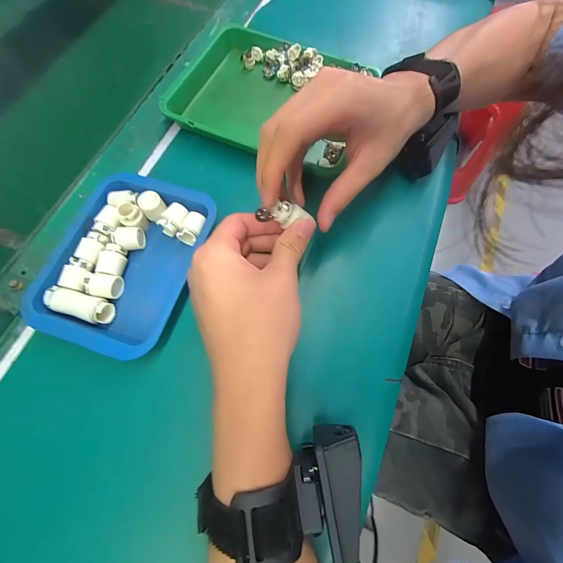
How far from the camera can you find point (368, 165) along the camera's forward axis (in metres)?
0.210

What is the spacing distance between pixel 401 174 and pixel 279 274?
0.187 metres

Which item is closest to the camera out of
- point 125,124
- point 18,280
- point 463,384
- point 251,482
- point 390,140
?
point 251,482

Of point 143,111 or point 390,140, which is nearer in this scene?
point 390,140

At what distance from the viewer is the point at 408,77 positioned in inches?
9.01

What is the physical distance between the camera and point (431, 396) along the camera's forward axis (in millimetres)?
376

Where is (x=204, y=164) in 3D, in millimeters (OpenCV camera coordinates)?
(-83, -126, 298)

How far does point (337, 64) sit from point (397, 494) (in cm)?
53.9

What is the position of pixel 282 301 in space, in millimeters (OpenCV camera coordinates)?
(0, 13, 177)

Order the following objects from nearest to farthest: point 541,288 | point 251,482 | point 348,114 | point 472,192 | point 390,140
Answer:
point 251,482 → point 348,114 → point 390,140 → point 541,288 → point 472,192

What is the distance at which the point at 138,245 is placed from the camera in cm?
25.3

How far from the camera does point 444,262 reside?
1.089m

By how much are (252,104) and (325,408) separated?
333 mm

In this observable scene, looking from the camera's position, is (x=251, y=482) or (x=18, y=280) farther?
(x=18, y=280)

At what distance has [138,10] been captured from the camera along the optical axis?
380 millimetres

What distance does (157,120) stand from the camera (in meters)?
0.316

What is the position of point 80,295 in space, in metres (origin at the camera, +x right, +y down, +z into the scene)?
(-0.168, 0.012, 0.231)

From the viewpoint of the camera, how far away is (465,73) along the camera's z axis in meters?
0.287

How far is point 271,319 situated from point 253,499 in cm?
9.3

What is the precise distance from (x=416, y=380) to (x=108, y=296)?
16.24 inches

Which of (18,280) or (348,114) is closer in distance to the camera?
(348,114)

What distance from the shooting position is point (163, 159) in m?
0.298

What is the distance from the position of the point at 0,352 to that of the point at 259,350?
0.763 ft
